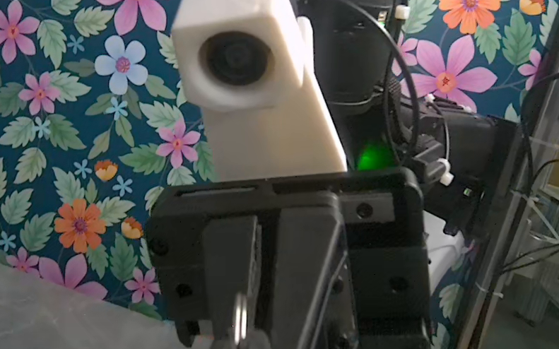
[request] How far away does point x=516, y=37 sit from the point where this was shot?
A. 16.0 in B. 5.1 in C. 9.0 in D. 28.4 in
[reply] D. 28.4 in
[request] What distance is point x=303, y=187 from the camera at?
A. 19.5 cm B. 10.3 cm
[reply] A. 19.5 cm
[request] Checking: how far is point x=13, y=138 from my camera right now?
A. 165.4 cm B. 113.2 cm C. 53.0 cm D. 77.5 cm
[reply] D. 77.5 cm
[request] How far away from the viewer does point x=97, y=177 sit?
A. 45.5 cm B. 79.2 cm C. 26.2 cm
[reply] B. 79.2 cm
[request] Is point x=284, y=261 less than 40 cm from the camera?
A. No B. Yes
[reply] B. Yes
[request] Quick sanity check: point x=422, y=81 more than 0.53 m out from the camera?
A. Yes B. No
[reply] A. Yes
